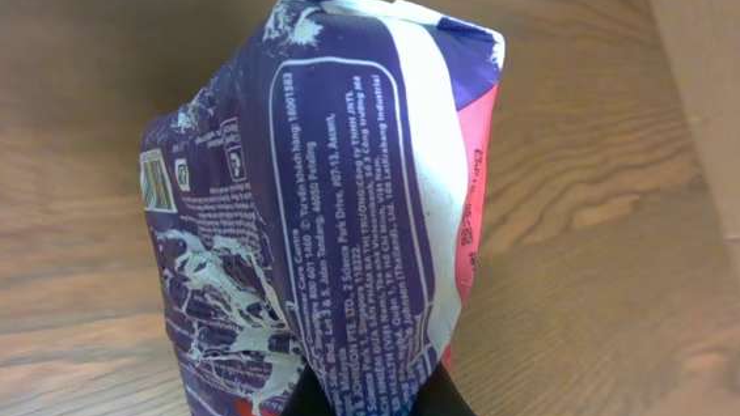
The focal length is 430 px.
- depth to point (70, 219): 21.1cm.
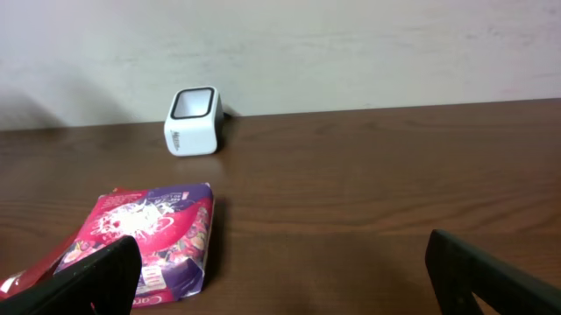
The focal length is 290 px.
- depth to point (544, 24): 48.0cm.
